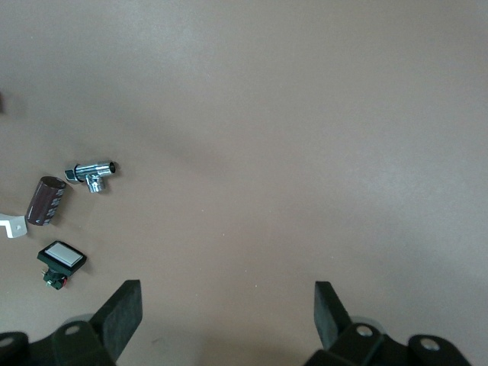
[request] How far away along the pointing direction is the brown cylinder seen at 49,190 from the gripper fingertips? Tell me briefly.
[reply] Looks like 211 millimetres.
[request] Is the separation between the chrome fitting seen at 92,173 and the tool tip below 500 millimetres? Reply YES or NO.
[reply] YES
[request] Determine the lateral and vertical displacement of the end effector required to align it with the brown cylinder seen at 49,190 in the gripper's frame. Answer in a sentence.
[reply] Move 239 millimetres to the left and 39 millimetres up.
